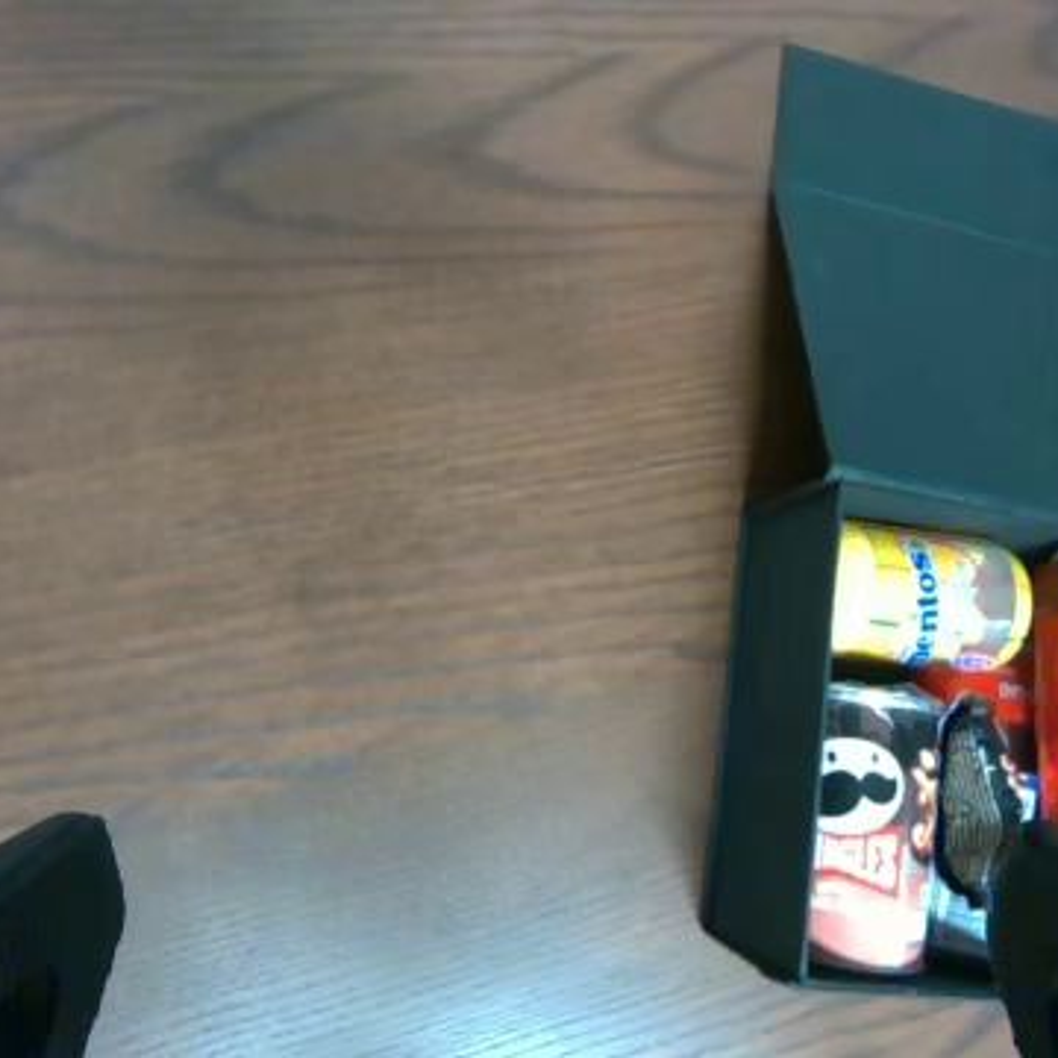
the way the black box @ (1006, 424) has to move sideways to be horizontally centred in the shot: left.
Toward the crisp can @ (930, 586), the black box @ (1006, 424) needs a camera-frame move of 1.6in left, 2.6in down and 1.0in back.
